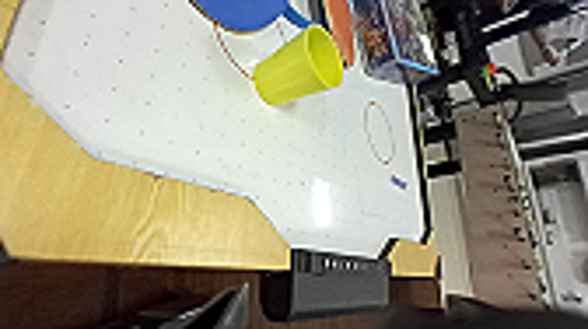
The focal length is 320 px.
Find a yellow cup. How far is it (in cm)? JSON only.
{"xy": [299, 71], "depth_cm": 33.4}
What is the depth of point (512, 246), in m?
1.724
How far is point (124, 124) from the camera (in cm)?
24.4
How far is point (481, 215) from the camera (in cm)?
183.1
